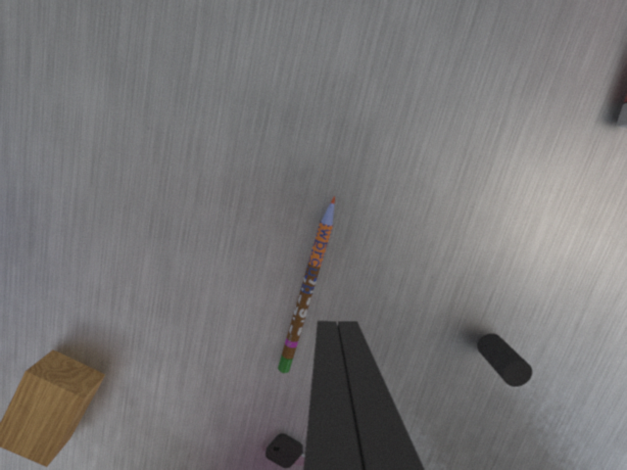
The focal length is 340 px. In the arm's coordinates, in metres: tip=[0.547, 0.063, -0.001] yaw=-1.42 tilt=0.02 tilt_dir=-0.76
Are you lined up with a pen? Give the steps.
Pen: at (307, 289)
Where the gripper would land: (327, 279)
Gap right in the image ≈ -0.011 m
Gap up in the image ≈ -0.002 m
Image right, in the arm's axes = (cos(yaw), sin(yaw)) = (cos(-1.42), sin(-1.42)) = (0.150, -0.989)
Image up, in the arm's axes = (-sin(yaw), cos(yaw)) = (0.989, 0.150)
Move = gap right · image right + gap up · image up = -0.011 · (0.150, -0.989) + (-0.002) · (0.989, 0.150) = (-0.004, 0.011) m
Target = tip + move = (0.547, 0.063) + (-0.004, 0.011) = (0.543, 0.074) m
Distance to move = √((-0.004)² + 0.011²) = 0.012 m
Lined up (within 0.02 m)? 0.012 < 0.02, so yes
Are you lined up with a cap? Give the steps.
Cap: at (505, 360)
Where the gripper would land: (327, 279)
Gap right in the image ≈ 0.090 m
Gap up in the image ≈ -0.035 m
Image right, in the arm's axes = (cos(yaw), sin(yaw)) = (cos(-1.42), sin(-1.42)) = (0.150, -0.989)
Image up, in the arm's axes = (-sin(yaw), cos(yaw)) = (0.989, 0.150)
Move = gap right · image right + gap up · image up = 0.090 · (0.150, -0.989) + (-0.035) · (0.989, 0.150) = (-0.021, -0.094) m
Target = tip + move = (0.547, 0.063) + (-0.021, -0.094) = (0.526, -0.031) m
Distance to move = √((-0.021)² + (-0.094)²) = 0.096 m
Lined up (within 0.02 m)? 0.096 ≥ 0.02, so no
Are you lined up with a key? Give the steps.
Key: at (285, 451)
Where the gripper would land: (327, 279)
Gap right in the image ≈ -0.024 m
Gap up in the image ≈ -0.112 m
Image right, in the arm's axes = (cos(yaw), sin(yaw)) = (cos(-1.42), sin(-1.42)) = (0.150, -0.989)
Image up, in the arm's axes = (-sin(yaw), cos(yaw)) = (0.989, 0.150)
Move = gap right · image right + gap up · image up = -0.024 · (0.150, -0.989) + (-0.112) · (0.989, 0.150) = (-0.114, 0.007) m
Target = tip + move = (0.547, 0.063) + (-0.114, 0.007) = (0.433, 0.070) m
Distance to move = √((-0.114)² + 0.007²) = 0.114 m
Lined up (within 0.02 m)? 0.114 ≥ 0.02, so no
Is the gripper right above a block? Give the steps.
Block: at (48, 407)
Where the gripper would land: (327, 279)
Gap right in the image ≈ -0.147 m
Gap up in the image ≈ -0.065 m
Image right, in the arm's axes = (cos(yaw), sin(yaw)) = (cos(-1.42), sin(-1.42)) = (0.150, -0.989)
Image up, in the arm's axes = (-sin(yaw), cos(yaw)) = (0.989, 0.150)
Move = gap right · image right + gap up · image up = -0.147 · (0.150, -0.989) + (-0.065) · (0.989, 0.150) = (-0.086, 0.136) m
Target = tip + move = (0.547, 0.063) + (-0.086, 0.136) = (0.461, 0.199) m
Distance to move = √((-0.086)² + 0.136²) = 0.161 m
Lined up (within 0.02 m)? 0.161 ≥ 0.02, so no
